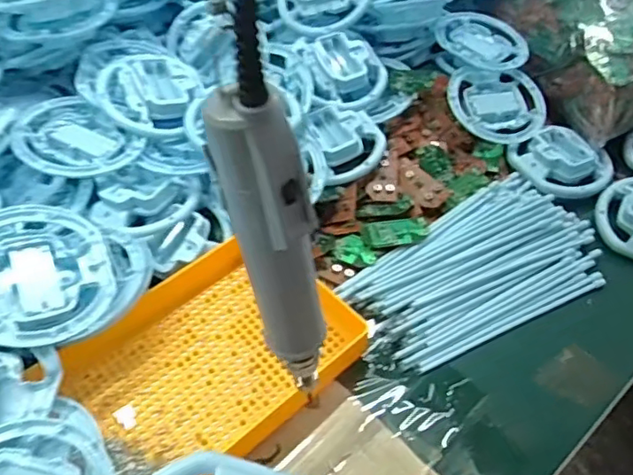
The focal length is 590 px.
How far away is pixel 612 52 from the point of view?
55.3cm

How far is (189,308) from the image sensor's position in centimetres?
49.7

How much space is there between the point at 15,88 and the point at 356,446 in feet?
1.494

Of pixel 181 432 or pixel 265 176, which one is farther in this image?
pixel 181 432

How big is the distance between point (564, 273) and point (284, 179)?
362mm

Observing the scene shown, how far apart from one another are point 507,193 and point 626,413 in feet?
2.467

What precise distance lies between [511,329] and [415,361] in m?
0.086

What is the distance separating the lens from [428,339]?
1.539ft

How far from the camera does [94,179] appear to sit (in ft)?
1.708

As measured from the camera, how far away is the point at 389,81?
0.600 metres

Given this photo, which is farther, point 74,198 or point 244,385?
point 74,198

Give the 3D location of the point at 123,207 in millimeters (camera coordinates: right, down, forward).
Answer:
(-161, -25, 505)

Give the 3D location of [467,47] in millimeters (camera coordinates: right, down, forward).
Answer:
(163, -204, 615)

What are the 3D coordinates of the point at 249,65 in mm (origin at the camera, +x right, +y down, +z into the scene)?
(-23, -60, 206)

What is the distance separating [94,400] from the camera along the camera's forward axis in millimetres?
449

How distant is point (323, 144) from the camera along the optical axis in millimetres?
546

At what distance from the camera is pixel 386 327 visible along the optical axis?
19.01 inches

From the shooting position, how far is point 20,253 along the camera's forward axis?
432 millimetres

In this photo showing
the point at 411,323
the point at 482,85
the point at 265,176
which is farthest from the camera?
the point at 482,85

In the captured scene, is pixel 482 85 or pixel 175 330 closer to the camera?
pixel 175 330

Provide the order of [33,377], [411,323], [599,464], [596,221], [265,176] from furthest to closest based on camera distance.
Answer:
1. [599,464]
2. [596,221]
3. [411,323]
4. [33,377]
5. [265,176]

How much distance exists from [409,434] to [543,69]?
409 millimetres

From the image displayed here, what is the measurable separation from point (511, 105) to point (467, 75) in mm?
56
